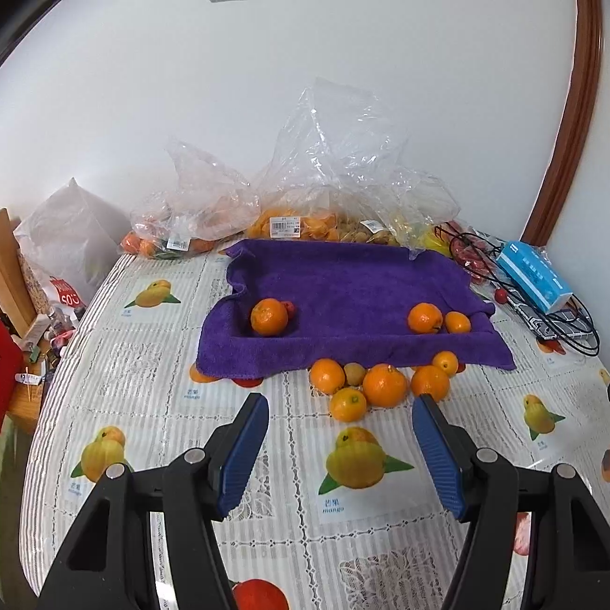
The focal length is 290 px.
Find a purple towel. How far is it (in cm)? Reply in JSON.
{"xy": [354, 295], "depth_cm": 40.1}
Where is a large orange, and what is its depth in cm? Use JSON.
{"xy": [385, 386], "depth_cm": 26.4}
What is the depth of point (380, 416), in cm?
27.5
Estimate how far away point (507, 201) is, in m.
0.605
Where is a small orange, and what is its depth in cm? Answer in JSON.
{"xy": [268, 314], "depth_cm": 30.1}
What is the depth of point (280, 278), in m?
0.407
